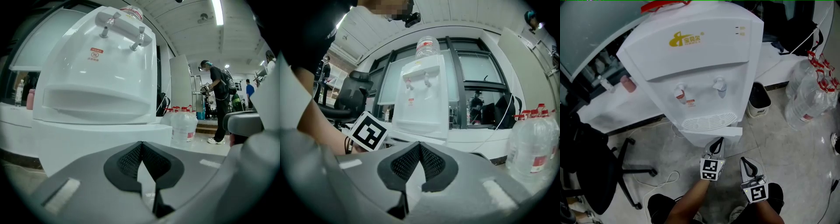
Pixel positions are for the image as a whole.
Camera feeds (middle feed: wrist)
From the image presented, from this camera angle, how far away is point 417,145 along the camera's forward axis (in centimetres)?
9.4

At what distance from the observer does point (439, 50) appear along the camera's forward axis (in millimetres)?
463

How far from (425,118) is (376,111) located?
142.4cm

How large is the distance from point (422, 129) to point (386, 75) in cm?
176.7

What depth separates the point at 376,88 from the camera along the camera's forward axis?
4.971 ft

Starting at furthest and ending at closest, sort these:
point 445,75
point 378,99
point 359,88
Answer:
1. point 378,99
2. point 359,88
3. point 445,75

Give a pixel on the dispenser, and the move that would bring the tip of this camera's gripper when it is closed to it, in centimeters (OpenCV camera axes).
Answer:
[423,98], offset (2.4, -11.1, 23.1)

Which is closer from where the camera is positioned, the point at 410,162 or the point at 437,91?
the point at 410,162

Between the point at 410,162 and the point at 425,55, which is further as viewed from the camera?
the point at 425,55

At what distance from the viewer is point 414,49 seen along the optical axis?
1.484 m

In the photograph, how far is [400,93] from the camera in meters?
0.389

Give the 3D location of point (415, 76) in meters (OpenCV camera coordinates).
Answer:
(-0.026, -0.208, 0.383)

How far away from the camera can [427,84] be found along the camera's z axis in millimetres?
305

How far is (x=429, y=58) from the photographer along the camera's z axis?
32.8 cm

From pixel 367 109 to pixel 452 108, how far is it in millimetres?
2012

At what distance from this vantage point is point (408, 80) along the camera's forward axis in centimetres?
34.5

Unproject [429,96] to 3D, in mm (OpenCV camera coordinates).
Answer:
(49, -67, 323)

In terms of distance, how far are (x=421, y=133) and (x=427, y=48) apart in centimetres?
62.7
